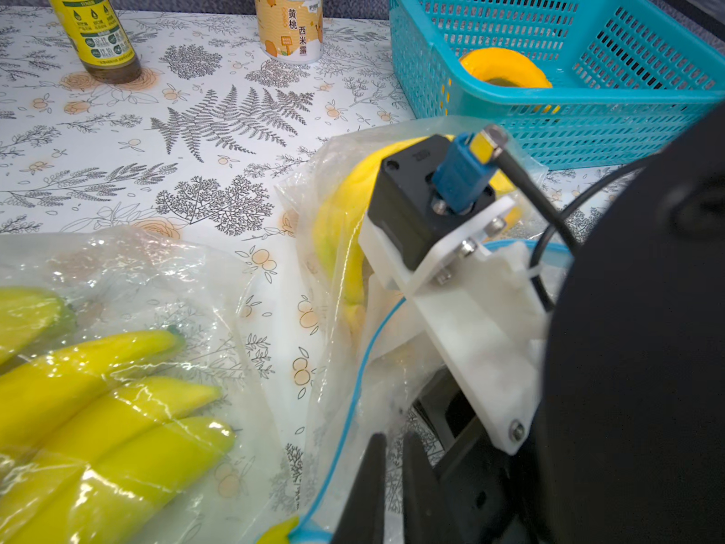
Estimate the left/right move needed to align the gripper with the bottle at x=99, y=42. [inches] 9.9 in left
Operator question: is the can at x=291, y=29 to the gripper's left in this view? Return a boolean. True
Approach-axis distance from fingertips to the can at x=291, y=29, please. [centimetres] ~34.9 cm
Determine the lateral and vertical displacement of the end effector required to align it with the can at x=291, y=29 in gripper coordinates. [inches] 4.2 in left / 6.2 in up
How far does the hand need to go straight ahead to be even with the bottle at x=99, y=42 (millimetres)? ~260 mm
